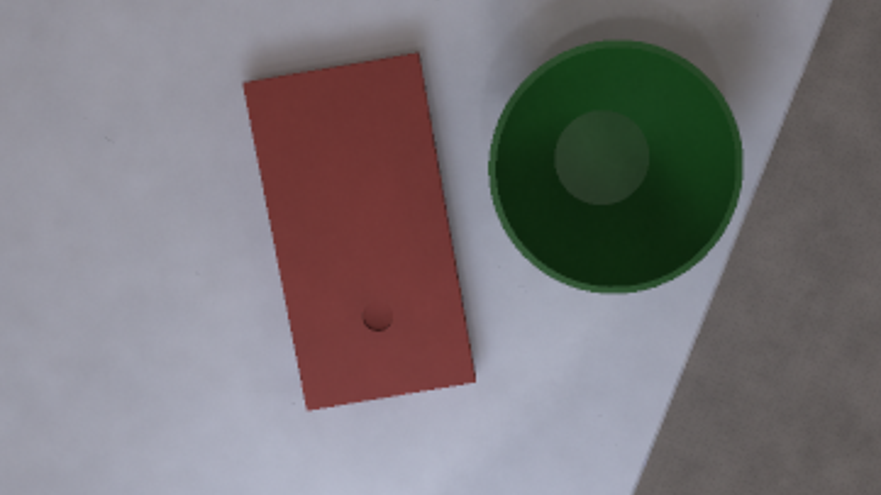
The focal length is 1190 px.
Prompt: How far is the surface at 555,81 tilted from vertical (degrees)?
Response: 28

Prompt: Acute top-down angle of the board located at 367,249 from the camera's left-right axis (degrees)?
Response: 80

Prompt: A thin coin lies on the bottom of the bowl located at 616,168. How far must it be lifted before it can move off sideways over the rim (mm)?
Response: 44

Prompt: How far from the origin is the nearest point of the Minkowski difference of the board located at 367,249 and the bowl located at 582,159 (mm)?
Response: 33

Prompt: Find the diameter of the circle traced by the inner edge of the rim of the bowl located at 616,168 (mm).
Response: 92

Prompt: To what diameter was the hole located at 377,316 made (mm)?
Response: 13

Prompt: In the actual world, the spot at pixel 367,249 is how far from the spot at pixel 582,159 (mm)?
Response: 97

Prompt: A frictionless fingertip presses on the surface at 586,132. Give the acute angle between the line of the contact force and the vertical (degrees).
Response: 1

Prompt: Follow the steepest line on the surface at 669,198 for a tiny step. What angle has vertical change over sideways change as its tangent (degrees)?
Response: 56

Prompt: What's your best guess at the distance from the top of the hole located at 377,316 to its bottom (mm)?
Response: 4

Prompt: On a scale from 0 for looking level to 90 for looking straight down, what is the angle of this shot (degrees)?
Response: 80

